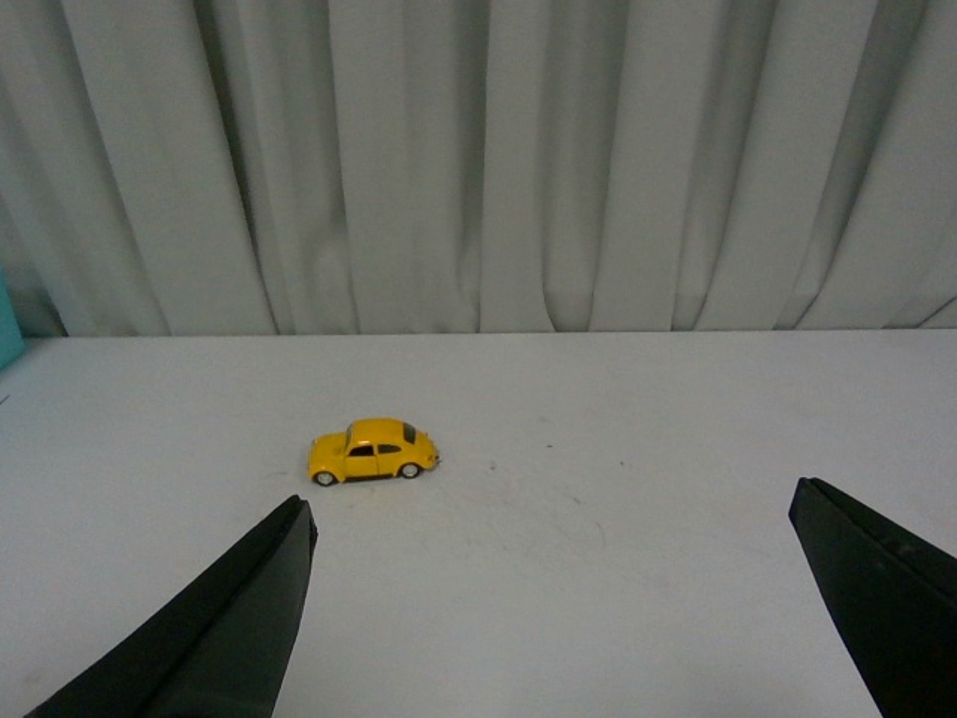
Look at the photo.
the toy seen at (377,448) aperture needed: 4.4 centimeters.
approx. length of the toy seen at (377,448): 9.5 centimeters.
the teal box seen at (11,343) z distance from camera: 64.4 centimeters.
